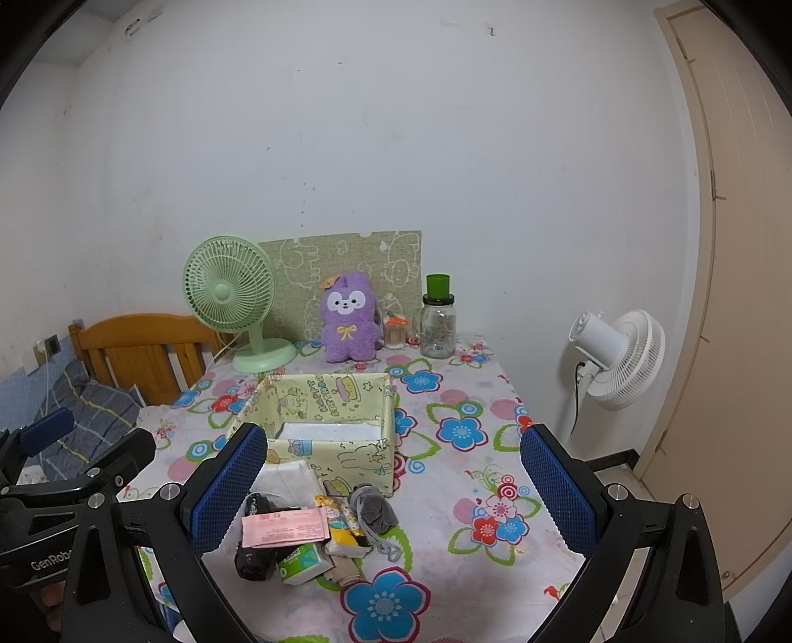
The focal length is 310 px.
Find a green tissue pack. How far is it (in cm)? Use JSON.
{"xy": [302, 564], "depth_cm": 22.6}
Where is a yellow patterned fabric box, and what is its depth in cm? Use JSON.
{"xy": [327, 421], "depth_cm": 47.0}
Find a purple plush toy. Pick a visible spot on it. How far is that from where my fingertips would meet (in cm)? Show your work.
Where the fingertips would meet: pixel (396, 423), depth: about 12.9 cm
Purple plush toy: pixel (347, 317), depth: about 69.6 cm
Forward = object depth - fingertip depth = 69.6 - 12.9 = 56.7 cm
Right of the fingertips: about -10.7 cm
Down from the fingertips: about -8.7 cm
Straight-line distance = sqrt(forward^2 + right^2 + down^2) = sqrt(56.7^2 + (-10.7)^2 + (-8.7)^2) = 58.4 cm
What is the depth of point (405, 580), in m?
0.237
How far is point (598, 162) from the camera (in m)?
0.636
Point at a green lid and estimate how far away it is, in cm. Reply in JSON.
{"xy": [438, 287], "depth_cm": 65.1}
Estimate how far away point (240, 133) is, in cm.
61.5
